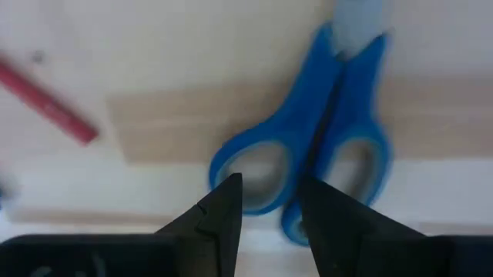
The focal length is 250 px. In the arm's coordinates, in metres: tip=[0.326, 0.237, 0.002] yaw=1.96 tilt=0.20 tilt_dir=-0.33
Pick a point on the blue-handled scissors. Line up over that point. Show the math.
Blue-handled scissors: pixel (309, 154)
Where the gripper would land: (272, 167)
Error right in the image ≈ 0.016 m
Error up in the image ≈ 0.012 m
Image right, in the arm's axes = (cos(yaw), sin(yaw)) = (cos(1.96), sin(1.96)) = (-0.379, 0.925)
Image up, in the arm's axes = (-sin(yaw), cos(yaw)) = (-0.925, -0.379)
Move = error right · image right + error up · image up = 0.016 · (-0.379, 0.925) + 0.012 · (-0.925, -0.379) = (-0.017, 0.010) m
New position = tip + move = (0.326, 0.237) + (-0.017, 0.010) = (0.309, 0.247) m
Length of the move = √((-0.017)² + 0.010²) = 0.01972 m
Lined up before the move (within 0.02 m)? 0.01972 < 0.02, so yes
